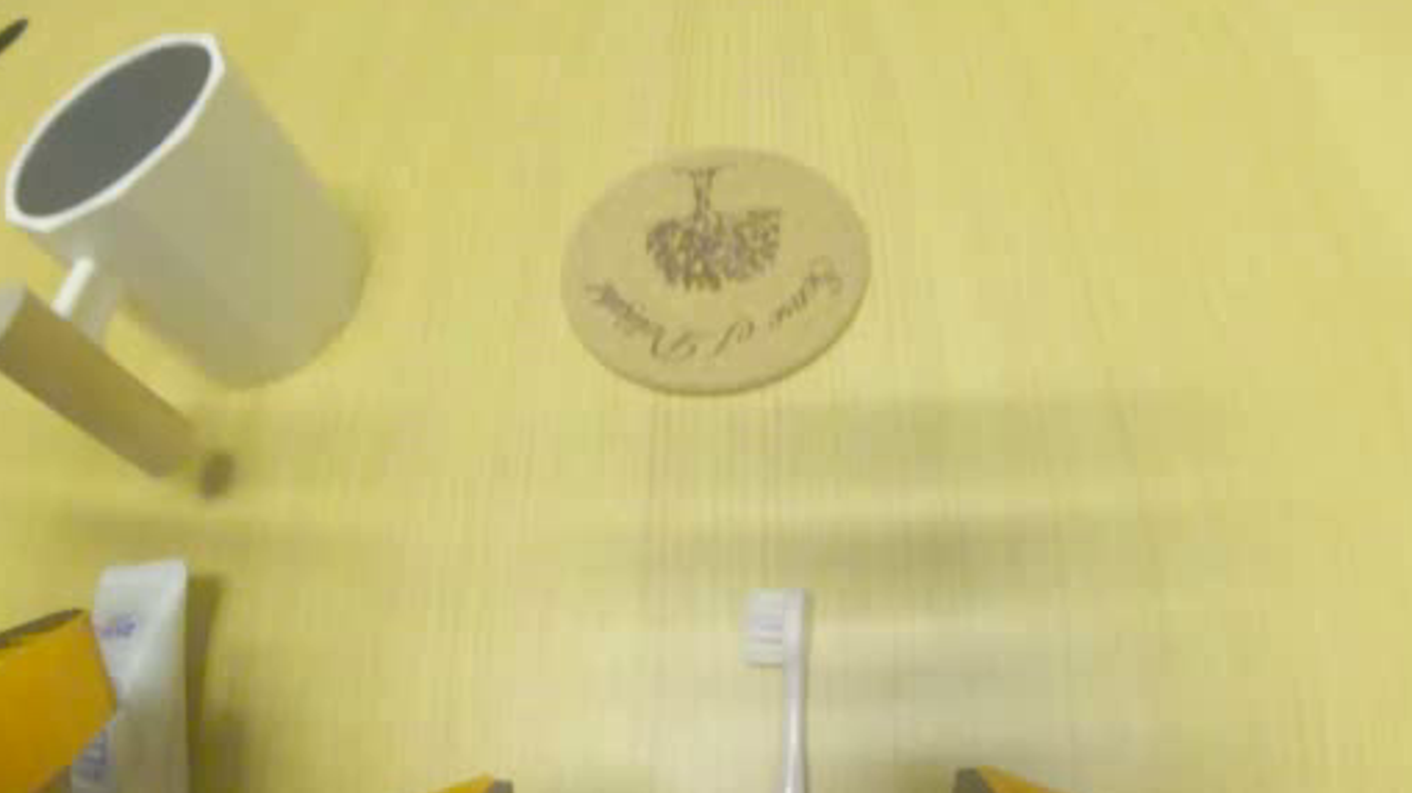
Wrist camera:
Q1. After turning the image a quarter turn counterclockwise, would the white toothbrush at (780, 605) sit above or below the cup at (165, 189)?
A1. above

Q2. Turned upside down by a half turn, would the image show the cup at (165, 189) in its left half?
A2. no

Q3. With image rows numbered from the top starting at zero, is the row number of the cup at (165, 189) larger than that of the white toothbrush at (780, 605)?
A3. no

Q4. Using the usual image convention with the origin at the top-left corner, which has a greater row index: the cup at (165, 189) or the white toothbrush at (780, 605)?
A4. the white toothbrush

